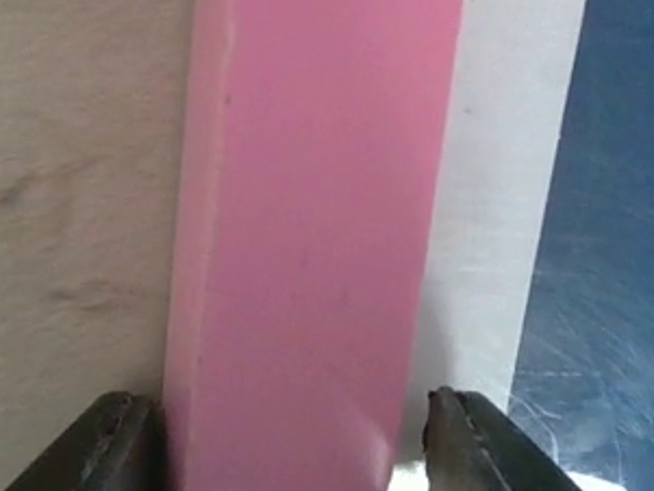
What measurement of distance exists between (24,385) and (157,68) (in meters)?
0.038

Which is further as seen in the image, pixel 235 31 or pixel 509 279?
pixel 509 279

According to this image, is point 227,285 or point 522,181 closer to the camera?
point 227,285

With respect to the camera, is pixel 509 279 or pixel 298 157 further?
pixel 509 279

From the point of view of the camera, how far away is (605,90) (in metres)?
0.098

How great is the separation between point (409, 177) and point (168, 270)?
30 millimetres

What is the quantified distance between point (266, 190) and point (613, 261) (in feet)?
0.166

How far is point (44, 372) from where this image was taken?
9.4 centimetres

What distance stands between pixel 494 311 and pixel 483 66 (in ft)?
0.097

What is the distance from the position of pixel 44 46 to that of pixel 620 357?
0.257ft

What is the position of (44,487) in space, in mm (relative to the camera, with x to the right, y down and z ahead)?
(-23, 20, 71)

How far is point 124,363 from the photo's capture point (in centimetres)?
9.6

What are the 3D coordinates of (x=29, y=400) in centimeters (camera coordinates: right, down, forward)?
(-3.3, 1.7, 9.4)

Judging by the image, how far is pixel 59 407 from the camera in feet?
0.313

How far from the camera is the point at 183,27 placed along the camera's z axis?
8.5cm

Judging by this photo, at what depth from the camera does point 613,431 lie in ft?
0.373

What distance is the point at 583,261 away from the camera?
10.5 cm

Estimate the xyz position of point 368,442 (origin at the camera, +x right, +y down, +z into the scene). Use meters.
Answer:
(0.004, 0.019, 0.087)

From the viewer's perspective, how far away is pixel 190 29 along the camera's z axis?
0.279 ft

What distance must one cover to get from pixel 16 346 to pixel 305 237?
0.036 meters

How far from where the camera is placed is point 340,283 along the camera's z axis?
0.081m
